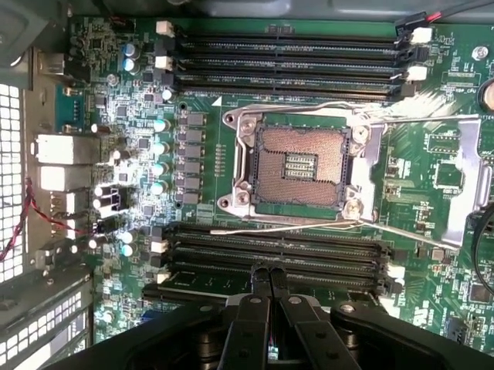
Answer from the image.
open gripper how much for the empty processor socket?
Roughly 2 inches

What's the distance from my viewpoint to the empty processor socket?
Roughly 8 inches

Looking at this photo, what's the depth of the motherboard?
Roughly 7 inches

